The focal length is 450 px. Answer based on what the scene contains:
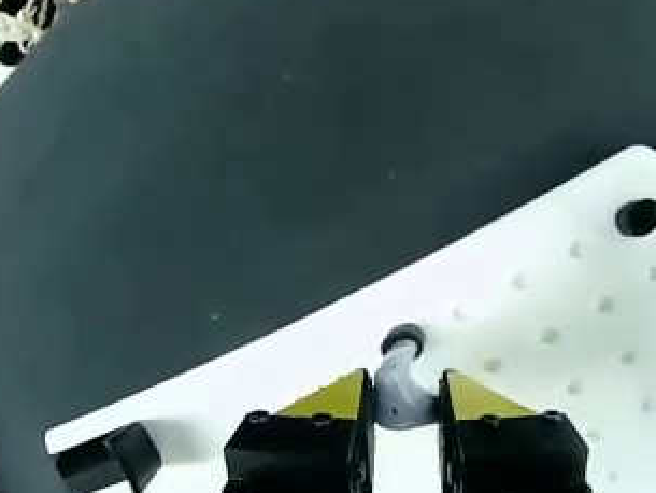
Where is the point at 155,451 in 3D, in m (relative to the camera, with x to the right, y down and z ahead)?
(-0.071, 0.082, 0.160)

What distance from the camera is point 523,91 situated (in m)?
0.131

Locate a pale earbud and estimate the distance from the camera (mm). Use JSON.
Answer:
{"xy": [398, 375], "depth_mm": 96}

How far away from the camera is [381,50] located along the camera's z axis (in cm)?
14.4

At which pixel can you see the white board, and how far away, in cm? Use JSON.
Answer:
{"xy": [571, 311], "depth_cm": 12.2}

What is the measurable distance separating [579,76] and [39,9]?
2.013ft

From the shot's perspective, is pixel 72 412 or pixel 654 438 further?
pixel 72 412

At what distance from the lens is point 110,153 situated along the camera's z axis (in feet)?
0.584

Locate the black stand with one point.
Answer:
(108, 461)

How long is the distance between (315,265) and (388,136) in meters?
0.049

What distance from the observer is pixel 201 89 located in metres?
0.164

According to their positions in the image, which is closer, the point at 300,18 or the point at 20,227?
the point at 300,18

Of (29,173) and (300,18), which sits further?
(29,173)

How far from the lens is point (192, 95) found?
16.5 cm

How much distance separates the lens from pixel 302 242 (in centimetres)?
15.4

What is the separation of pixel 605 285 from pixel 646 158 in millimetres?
42

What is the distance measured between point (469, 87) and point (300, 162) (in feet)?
0.205

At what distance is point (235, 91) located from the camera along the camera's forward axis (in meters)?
0.160

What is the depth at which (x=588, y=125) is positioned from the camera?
0.125 metres

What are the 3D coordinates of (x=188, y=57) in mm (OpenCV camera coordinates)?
(-59, -74, 166)
